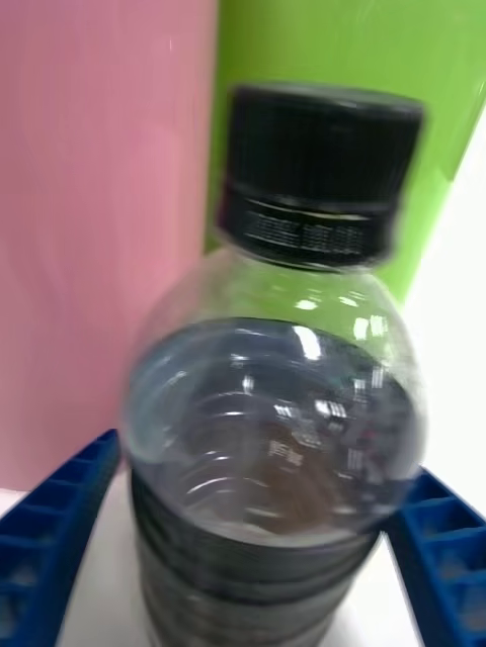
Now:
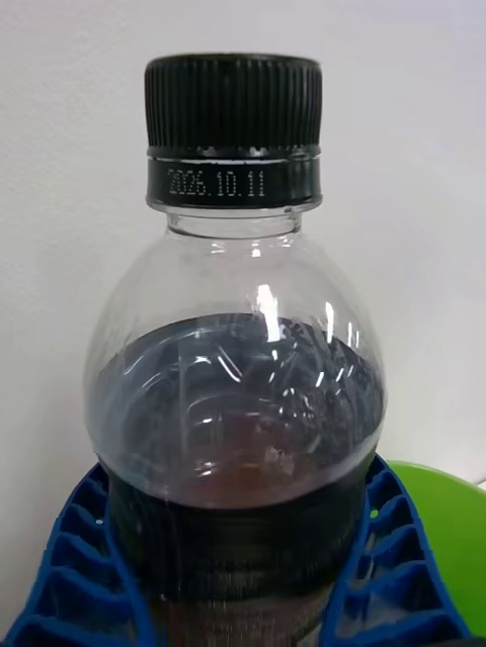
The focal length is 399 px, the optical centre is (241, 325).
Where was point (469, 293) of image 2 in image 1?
out of view
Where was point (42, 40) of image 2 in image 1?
out of view
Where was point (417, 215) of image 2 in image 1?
out of view
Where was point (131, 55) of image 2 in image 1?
out of view
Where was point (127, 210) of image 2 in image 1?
out of view
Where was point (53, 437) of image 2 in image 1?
out of view
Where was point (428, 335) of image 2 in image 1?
out of view
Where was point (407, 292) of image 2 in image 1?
out of view
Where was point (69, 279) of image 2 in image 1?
out of view
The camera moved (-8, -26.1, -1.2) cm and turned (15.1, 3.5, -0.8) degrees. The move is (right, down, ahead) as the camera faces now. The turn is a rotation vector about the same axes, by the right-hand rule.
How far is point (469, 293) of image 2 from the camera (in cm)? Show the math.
In image 1: out of view, so can't triangulate
Depth by eye ≈ 38.7 cm
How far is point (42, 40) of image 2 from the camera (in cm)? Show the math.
In image 1: out of view, so can't triangulate
Depth by eye ≈ 16.6 cm
